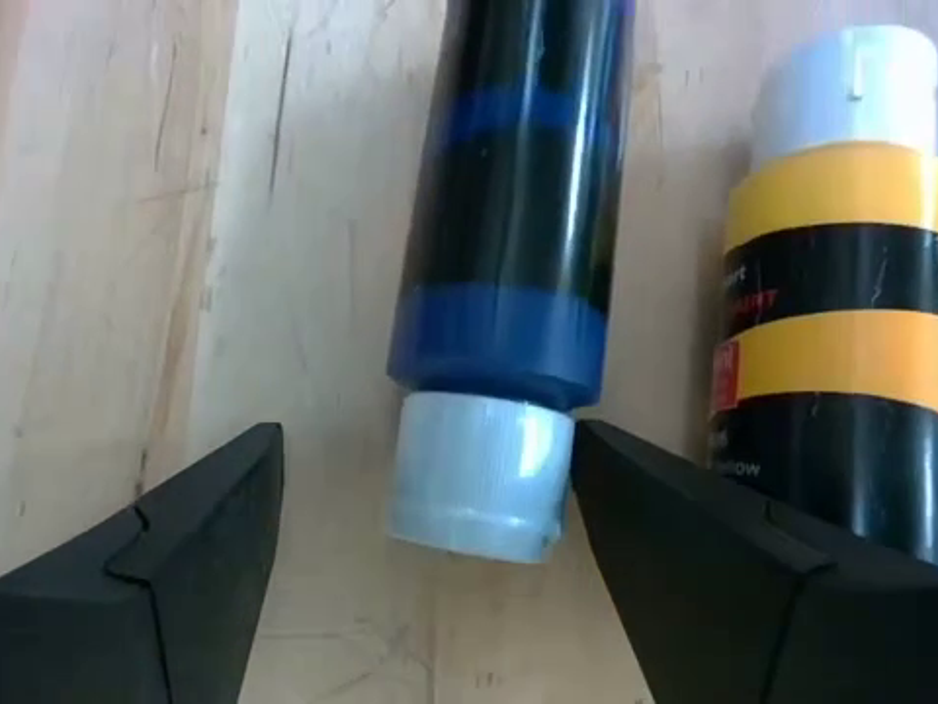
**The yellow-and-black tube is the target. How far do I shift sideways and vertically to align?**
right: 5.4 cm and up: 2.1 cm

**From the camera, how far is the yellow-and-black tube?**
8.8 cm

